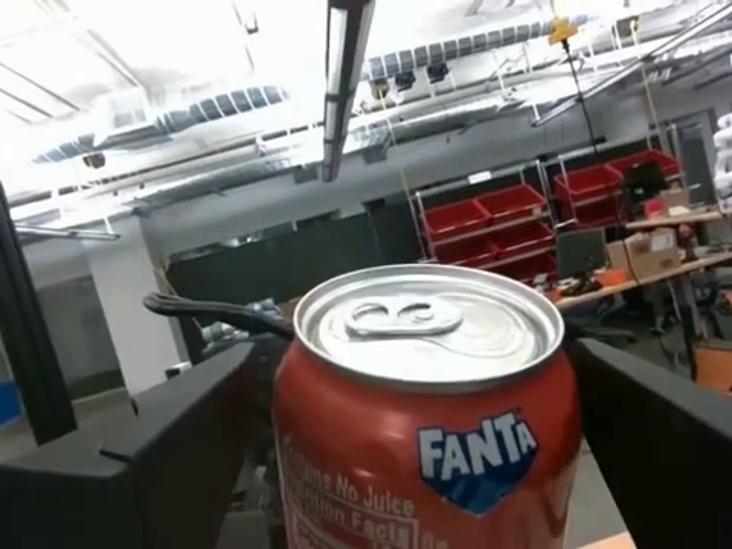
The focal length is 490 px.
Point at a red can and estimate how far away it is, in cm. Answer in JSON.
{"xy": [426, 409], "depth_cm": 8.3}
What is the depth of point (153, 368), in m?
4.905
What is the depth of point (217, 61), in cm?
345.7
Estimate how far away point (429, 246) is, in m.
4.559
